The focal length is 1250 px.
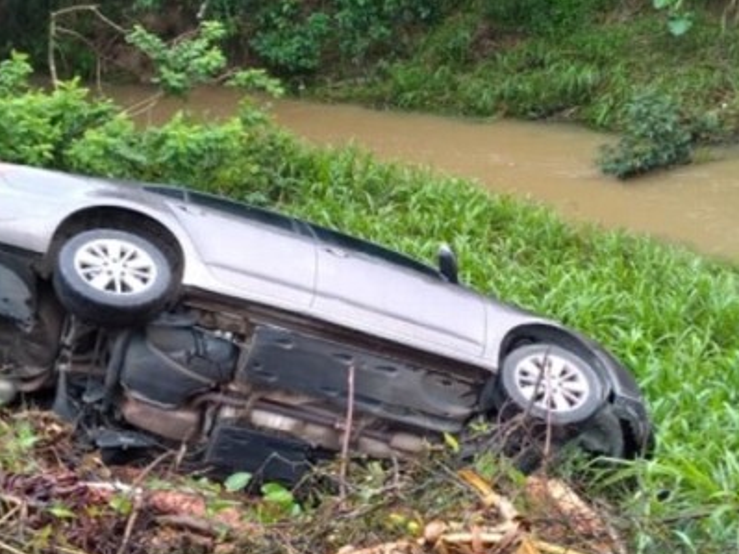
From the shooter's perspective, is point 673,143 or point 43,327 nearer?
point 43,327

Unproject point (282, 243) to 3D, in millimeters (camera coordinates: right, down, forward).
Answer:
(-365, -139, 5231)

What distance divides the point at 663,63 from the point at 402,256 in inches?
362

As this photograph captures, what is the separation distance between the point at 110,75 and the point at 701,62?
739 centimetres

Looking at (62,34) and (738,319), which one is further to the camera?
(62,34)

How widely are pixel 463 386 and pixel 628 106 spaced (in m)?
8.24

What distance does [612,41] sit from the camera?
1461 cm

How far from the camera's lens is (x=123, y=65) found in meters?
16.4

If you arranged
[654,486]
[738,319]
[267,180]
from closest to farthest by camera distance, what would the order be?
[654,486], [738,319], [267,180]

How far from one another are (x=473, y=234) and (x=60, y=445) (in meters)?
5.64

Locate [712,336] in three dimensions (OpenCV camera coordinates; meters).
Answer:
(1.99, 0.34, 7.29)

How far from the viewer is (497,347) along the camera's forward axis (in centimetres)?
509

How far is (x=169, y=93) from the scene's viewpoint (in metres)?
10.7

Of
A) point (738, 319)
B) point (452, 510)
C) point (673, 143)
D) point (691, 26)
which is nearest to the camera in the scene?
point (452, 510)

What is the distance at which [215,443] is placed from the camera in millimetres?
4605

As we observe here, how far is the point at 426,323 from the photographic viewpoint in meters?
5.04

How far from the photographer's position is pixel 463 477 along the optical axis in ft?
9.94

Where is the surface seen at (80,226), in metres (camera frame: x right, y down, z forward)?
(-1.14, -0.20, 4.90)

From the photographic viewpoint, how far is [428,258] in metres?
8.55

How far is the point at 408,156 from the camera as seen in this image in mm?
12711

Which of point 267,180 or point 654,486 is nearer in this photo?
point 654,486

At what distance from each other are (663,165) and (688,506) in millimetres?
7823

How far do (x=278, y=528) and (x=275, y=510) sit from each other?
62 cm
